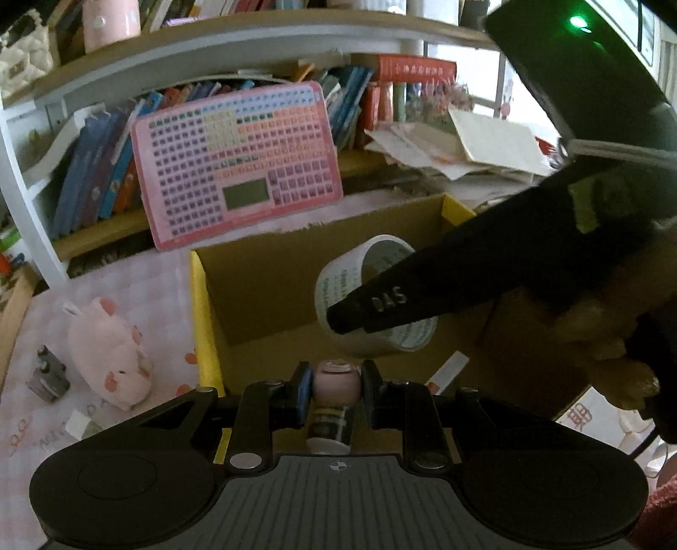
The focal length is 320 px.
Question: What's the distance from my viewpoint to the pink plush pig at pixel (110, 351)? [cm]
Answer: From the viewpoint of this photo, the pink plush pig at pixel (110, 351) is 22.0 centimetres away.

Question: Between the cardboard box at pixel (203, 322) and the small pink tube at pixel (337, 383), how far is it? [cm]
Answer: Measured point to point, the small pink tube at pixel (337, 383) and the cardboard box at pixel (203, 322) are 9.3 centimetres apart.

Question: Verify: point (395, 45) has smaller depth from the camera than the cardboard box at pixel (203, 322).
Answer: No

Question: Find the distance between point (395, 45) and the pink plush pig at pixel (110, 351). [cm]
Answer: The distance of point (395, 45) from the pink plush pig at pixel (110, 351) is about 86.1 centimetres.

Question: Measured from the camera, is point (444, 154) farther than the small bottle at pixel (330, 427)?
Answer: Yes

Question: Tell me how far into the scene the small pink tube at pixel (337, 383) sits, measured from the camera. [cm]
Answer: The estimated depth of the small pink tube at pixel (337, 383) from the camera is 12.1 centimetres.

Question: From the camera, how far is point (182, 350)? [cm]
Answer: From the viewpoint of this photo, point (182, 350) is 29.0 centimetres away.

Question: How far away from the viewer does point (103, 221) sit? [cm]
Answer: Looking through the camera, point (103, 221) is about 42.9 centimetres away.

